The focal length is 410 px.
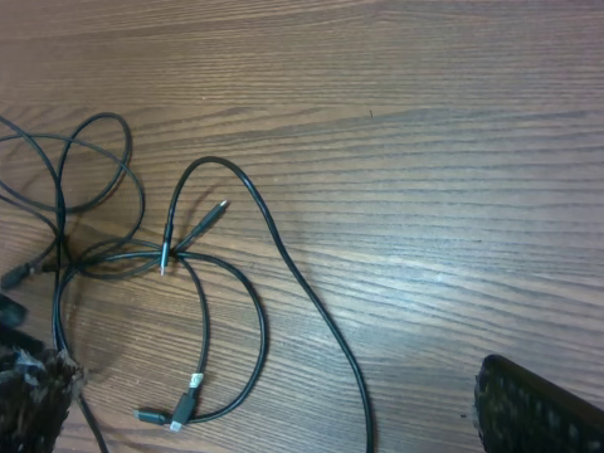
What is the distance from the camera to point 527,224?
0.947 feet

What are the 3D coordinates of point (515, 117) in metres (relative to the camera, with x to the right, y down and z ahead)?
(0.156, -0.080, 0.307)

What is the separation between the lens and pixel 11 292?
0.393 meters

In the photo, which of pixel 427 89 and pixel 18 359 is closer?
pixel 18 359

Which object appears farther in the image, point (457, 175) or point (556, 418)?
point (457, 175)

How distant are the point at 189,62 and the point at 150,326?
0.838ft

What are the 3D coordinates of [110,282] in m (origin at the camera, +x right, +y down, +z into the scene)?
(-0.177, 0.052, 0.366)

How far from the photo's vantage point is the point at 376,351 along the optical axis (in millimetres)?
296

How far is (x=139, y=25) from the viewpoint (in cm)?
42.6

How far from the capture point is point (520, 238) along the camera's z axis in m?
0.288

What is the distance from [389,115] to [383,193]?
0.065 m

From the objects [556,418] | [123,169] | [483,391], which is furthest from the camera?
[123,169]

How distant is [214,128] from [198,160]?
0.108 feet

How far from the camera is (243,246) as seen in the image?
1.114 feet

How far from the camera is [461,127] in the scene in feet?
1.034

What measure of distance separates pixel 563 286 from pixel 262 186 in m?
0.229

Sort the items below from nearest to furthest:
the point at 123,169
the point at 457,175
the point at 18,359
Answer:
the point at 18,359 < the point at 457,175 < the point at 123,169

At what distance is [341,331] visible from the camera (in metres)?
0.305

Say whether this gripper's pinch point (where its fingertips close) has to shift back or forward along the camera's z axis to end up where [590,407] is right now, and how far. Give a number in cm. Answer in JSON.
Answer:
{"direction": "back", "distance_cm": 2.2}

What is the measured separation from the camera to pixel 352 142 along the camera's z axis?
1.098ft

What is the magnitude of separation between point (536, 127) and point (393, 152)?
10.1cm

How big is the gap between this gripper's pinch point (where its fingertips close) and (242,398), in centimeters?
24.0

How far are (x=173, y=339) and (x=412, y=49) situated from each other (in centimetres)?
31.2

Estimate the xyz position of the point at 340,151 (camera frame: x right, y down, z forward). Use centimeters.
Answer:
(3.1, -6.1, 33.6)

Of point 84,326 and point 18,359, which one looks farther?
point 84,326

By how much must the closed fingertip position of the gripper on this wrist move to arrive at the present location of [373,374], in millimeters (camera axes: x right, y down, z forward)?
(56, 71, 198)

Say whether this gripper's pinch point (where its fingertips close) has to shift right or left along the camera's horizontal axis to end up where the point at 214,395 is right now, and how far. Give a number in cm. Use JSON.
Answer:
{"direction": "left", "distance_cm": 6.4}
